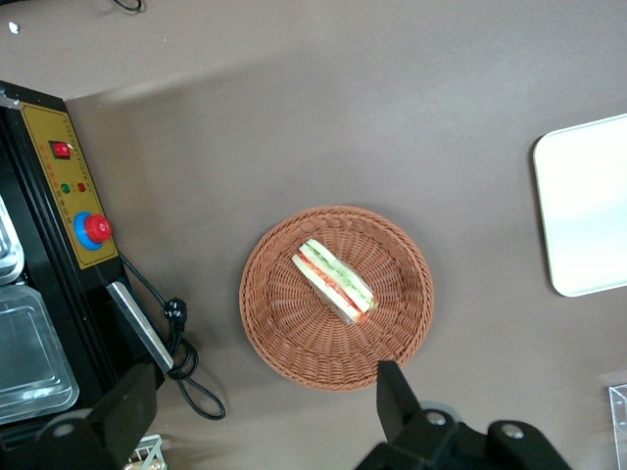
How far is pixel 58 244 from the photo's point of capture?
0.48m

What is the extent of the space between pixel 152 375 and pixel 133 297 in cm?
53.8

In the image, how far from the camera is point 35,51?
0.58 meters

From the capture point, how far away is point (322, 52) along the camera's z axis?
1.856 feet

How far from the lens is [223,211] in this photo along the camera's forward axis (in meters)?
0.61

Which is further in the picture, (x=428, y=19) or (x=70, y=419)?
(x=428, y=19)

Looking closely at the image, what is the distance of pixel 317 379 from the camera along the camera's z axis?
0.61 meters

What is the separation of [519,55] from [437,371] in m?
0.51

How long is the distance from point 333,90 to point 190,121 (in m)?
0.23

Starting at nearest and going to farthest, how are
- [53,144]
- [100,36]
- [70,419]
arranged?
[70,419]
[53,144]
[100,36]

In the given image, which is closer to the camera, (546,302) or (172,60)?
(172,60)

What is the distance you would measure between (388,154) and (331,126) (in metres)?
0.10

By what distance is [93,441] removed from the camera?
96mm

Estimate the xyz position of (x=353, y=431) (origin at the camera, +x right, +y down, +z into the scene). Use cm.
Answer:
(6.5, 33.8, 66.9)

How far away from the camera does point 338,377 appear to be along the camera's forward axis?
610 mm

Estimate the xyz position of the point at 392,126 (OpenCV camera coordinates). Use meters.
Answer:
(0.116, -0.173, 0.580)

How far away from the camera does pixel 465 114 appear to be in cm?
57.4

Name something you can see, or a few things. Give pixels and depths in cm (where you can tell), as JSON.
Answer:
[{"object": "cream tray", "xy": [588, 214], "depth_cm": 59.1}, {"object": "sandwich", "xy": [335, 283], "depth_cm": 52.9}, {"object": "looped cable", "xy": [181, 367]}, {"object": "red button", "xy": [99, 229], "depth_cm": 55.6}, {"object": "round reddish-brown wicker basket", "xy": [295, 338], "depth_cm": 63.0}]
